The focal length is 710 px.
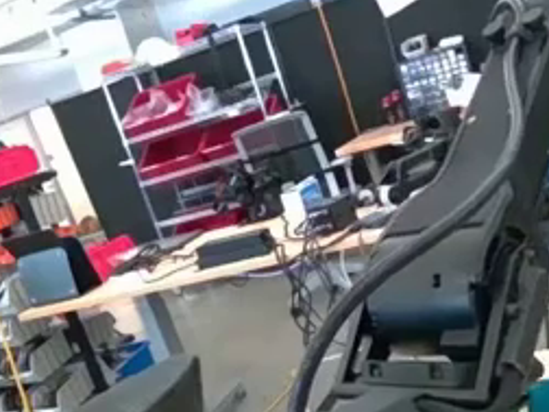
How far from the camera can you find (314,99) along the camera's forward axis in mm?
4703

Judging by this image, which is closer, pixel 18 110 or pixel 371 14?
pixel 371 14

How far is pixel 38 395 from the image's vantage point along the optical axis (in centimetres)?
287.4

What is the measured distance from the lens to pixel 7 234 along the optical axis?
2824mm

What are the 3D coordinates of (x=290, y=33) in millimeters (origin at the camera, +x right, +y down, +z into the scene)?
(119, -1120, 4750)

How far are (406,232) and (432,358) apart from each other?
5.7 cm

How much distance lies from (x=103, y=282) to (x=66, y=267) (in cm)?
15.7

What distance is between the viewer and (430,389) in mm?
263

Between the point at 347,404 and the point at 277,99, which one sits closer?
the point at 347,404

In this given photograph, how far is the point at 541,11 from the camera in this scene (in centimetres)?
35.8

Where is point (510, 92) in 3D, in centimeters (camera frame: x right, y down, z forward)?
(11.1, -5.3, 32.8)

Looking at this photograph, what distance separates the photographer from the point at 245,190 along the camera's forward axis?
295.2 cm

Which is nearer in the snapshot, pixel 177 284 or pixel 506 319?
pixel 506 319

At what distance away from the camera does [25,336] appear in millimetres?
2832

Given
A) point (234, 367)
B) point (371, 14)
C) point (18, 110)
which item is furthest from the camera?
point (18, 110)

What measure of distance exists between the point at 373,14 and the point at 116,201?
232.6 cm

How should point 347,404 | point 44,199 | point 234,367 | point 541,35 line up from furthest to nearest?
1. point 234,367
2. point 44,199
3. point 541,35
4. point 347,404

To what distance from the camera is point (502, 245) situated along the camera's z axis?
0.888 ft

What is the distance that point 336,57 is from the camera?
4614 millimetres

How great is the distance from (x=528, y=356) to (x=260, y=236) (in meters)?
2.07

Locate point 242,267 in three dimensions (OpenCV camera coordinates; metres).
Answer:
(-0.097, 0.197, 2.270)

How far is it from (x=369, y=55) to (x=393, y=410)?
14.618ft

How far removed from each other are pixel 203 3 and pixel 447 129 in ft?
11.05
